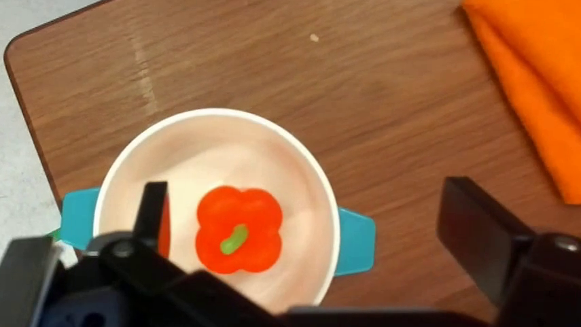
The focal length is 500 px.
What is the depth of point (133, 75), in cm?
31.0
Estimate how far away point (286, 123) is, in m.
0.30
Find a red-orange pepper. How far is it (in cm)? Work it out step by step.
Location: (240, 216)
Edges: (238, 270), (240, 189)
Apparent size = sqrt((240 - 238)^2 + (270 - 189)^2) = 81 px
True size ≈ 4.0 cm
Distance from the camera = focal length * true size / apparent size = 500 * 4.0 / 81 = 24.7 cm
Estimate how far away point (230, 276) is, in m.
0.25
